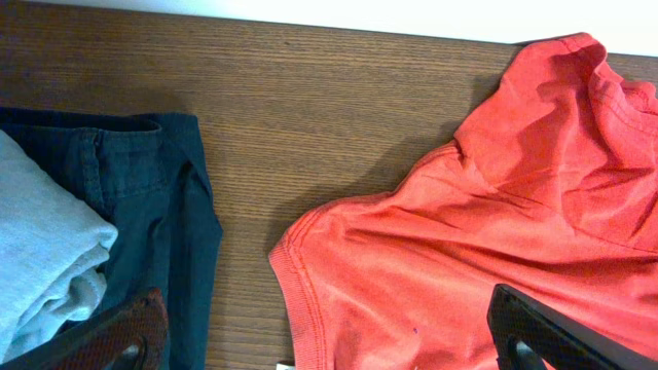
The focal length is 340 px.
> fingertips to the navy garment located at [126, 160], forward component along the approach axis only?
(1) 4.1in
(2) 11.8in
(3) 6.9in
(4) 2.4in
1
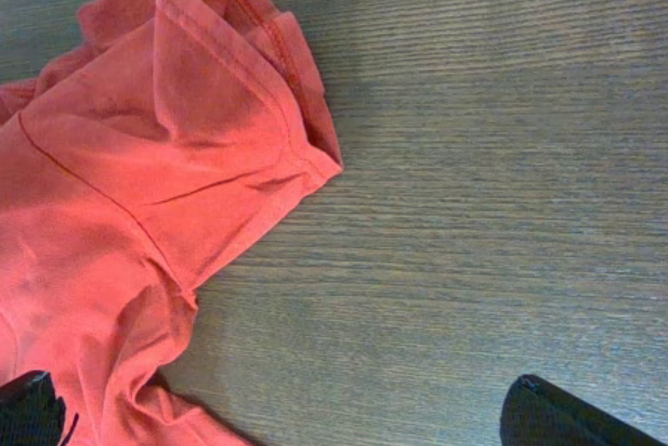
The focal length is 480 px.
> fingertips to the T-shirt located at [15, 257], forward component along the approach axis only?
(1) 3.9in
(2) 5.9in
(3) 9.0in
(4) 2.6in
2
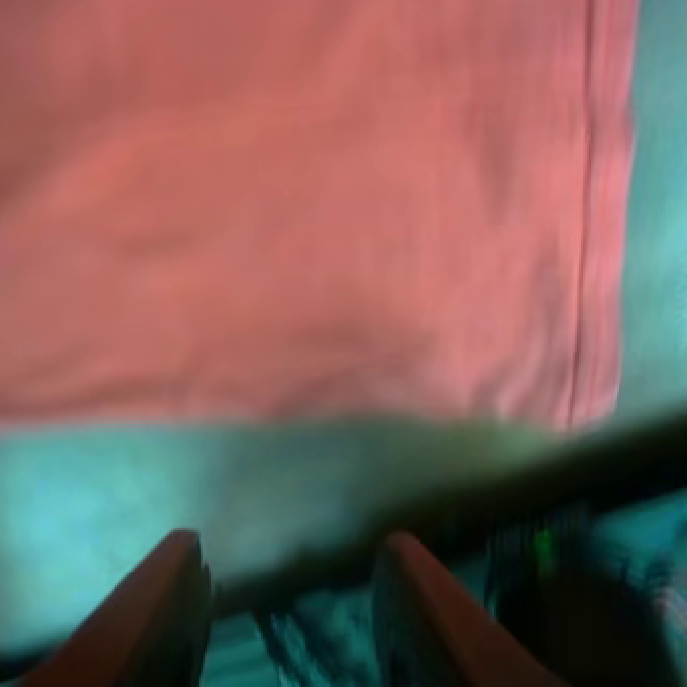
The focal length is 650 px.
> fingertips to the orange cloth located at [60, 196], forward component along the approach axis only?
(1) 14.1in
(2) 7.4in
2
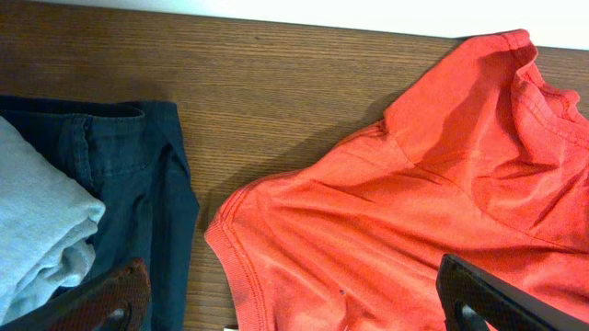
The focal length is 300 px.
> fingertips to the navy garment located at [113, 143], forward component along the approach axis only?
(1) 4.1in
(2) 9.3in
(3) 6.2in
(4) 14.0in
1
